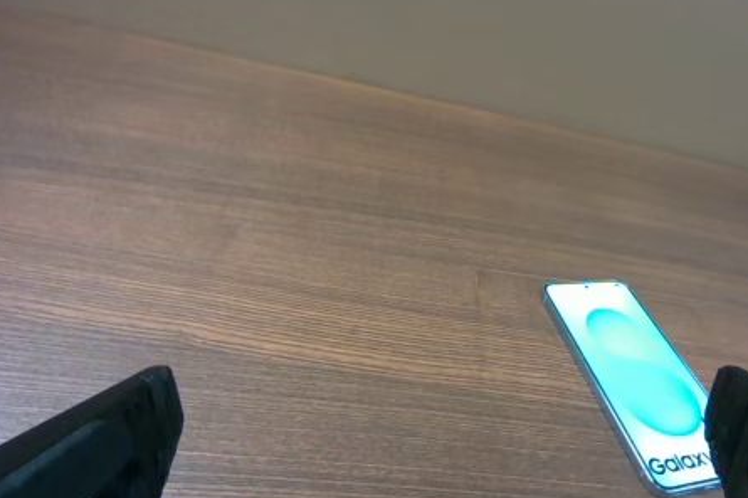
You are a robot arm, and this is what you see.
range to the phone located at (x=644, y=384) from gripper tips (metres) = 0.261
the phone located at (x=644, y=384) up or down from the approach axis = down
